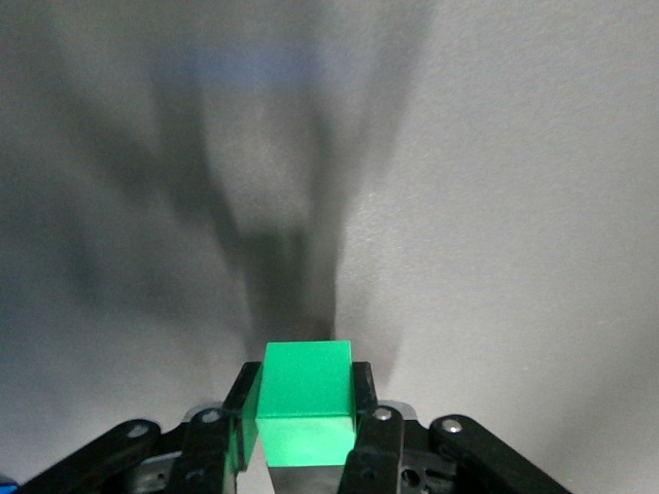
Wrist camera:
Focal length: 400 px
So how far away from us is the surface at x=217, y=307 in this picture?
Approx. 18.9 cm.
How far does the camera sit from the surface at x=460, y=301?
Approx. 19.4 cm.
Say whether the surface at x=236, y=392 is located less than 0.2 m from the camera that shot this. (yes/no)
Yes.
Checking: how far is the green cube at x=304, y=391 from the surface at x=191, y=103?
Approx. 10.7 cm.
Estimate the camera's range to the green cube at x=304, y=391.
Approx. 14.1 cm.
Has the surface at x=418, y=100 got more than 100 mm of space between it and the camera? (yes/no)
Yes.
